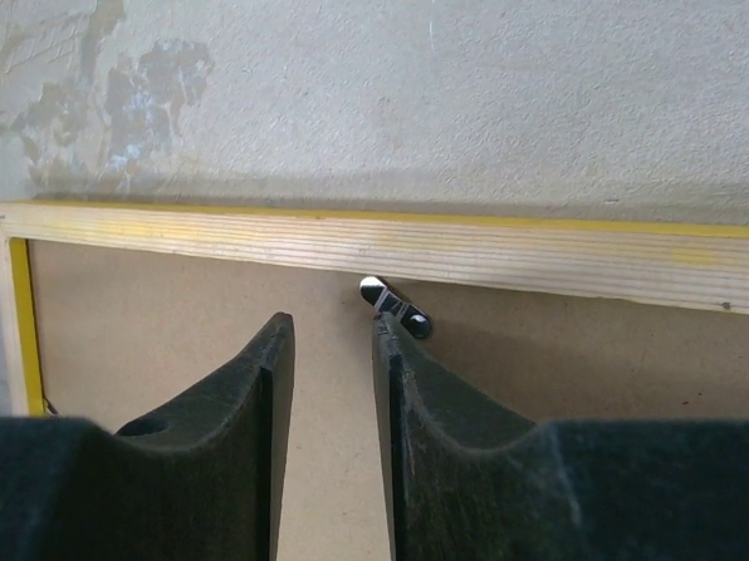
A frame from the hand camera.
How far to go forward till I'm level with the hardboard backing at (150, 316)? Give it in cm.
3.6cm.
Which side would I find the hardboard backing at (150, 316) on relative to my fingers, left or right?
Left.
